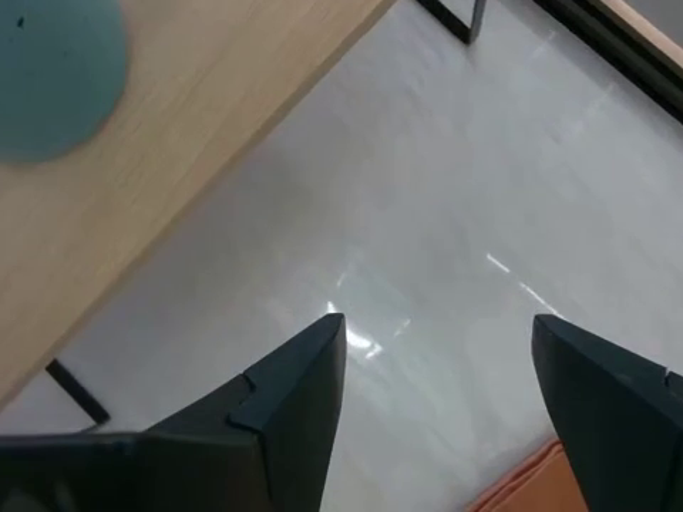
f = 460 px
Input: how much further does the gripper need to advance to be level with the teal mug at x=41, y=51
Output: 78 millimetres.
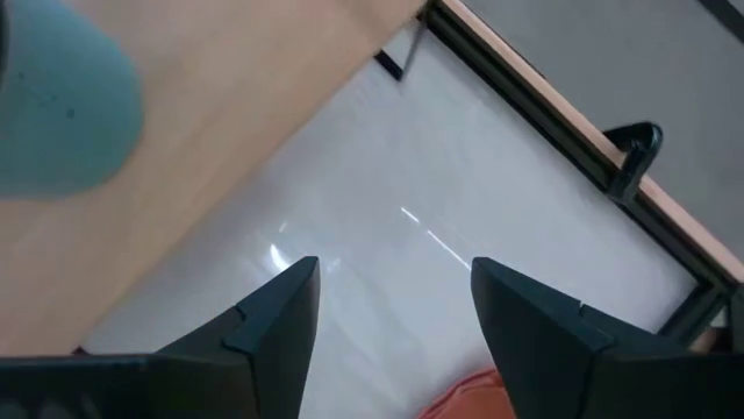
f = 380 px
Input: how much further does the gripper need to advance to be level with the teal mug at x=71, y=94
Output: 64 millimetres.
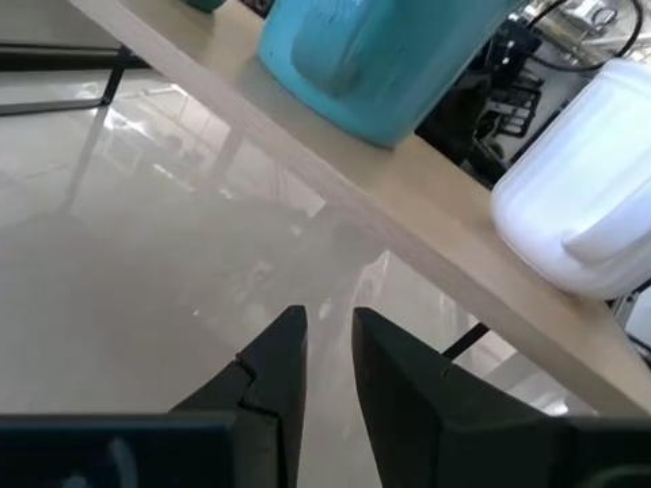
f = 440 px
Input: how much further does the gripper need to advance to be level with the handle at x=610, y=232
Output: 82 millimetres.
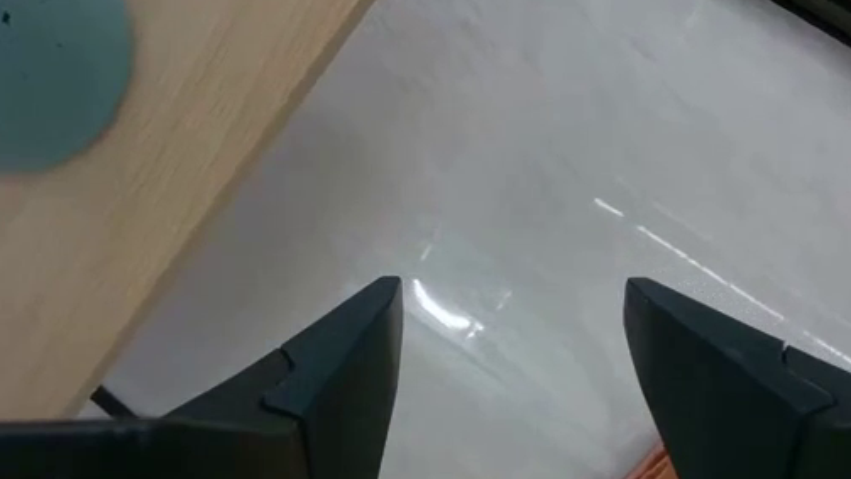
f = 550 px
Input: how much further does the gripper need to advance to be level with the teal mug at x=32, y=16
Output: 77 millimetres.
